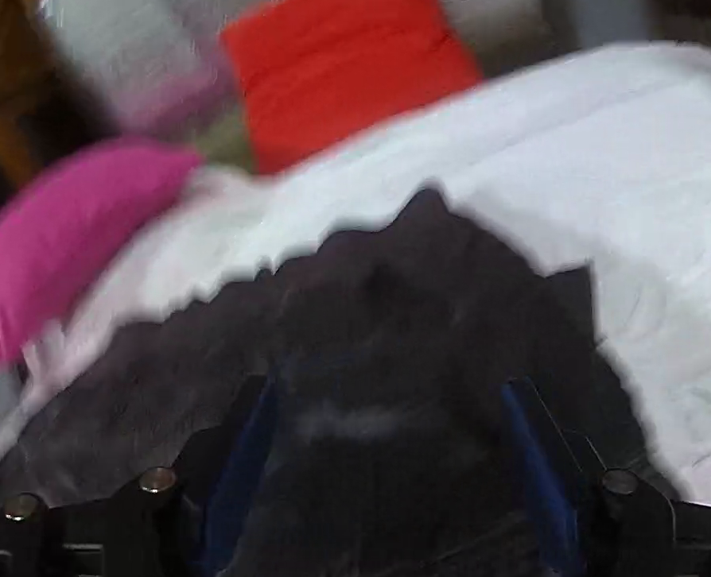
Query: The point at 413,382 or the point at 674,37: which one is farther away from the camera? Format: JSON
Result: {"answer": "point at 674,37"}
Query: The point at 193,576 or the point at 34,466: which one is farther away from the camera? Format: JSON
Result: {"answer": "point at 34,466"}
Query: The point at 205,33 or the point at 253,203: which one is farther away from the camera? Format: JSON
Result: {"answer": "point at 205,33"}
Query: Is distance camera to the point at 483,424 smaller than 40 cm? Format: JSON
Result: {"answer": true}
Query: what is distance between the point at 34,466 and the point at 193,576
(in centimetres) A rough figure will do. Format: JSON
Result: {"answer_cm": 32}
